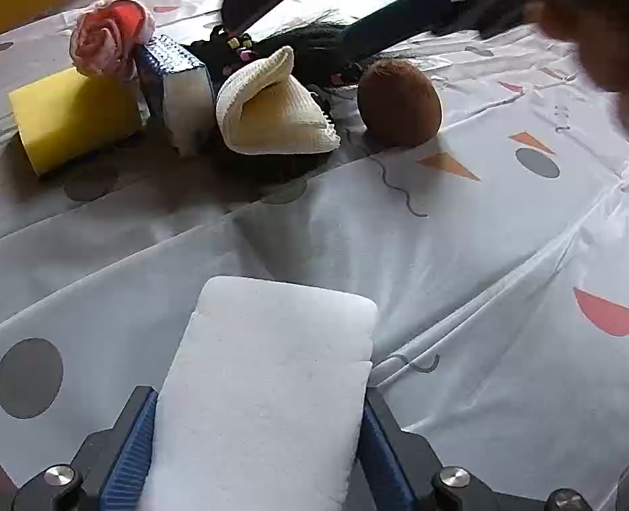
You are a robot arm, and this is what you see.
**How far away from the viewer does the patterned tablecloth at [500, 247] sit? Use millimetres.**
The camera is 176 millimetres from the patterned tablecloth at [500, 247].

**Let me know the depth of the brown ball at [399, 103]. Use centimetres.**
About 20.0 centimetres.

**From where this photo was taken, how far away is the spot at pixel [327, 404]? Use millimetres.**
Close to 103 millimetres.

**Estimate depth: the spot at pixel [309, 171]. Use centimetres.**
Roughly 20.4 centimetres.

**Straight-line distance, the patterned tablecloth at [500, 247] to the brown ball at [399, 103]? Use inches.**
roughly 3.4 inches

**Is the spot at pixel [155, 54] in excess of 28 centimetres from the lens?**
No

